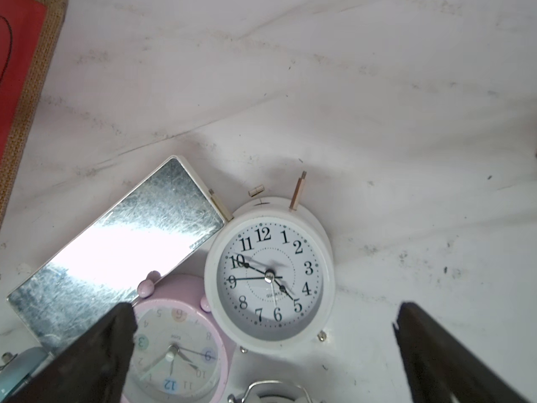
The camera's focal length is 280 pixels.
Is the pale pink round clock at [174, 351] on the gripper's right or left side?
My answer: left.
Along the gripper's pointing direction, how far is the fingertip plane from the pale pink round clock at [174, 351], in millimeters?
Approx. 61 mm.
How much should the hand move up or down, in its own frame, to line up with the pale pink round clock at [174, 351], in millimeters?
It's 116 mm down in the gripper's frame.
